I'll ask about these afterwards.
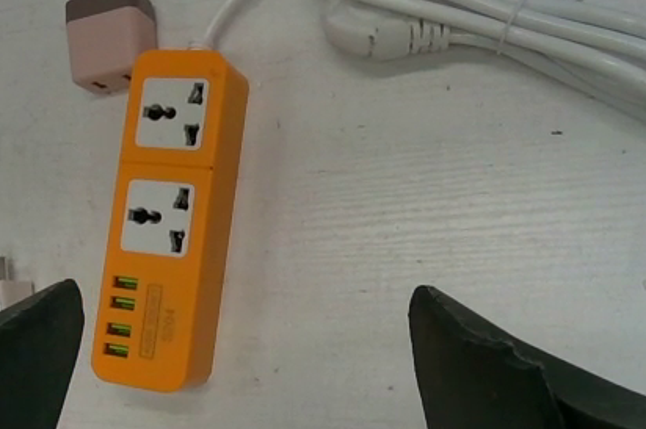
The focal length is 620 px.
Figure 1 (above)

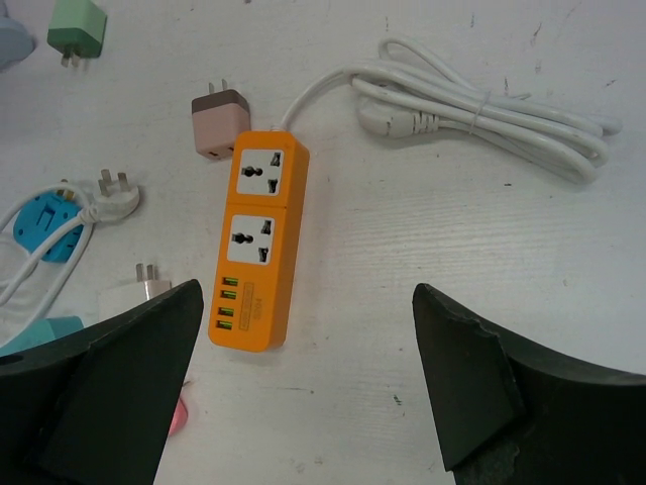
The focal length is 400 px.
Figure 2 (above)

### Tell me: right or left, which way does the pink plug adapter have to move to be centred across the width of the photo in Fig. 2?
right

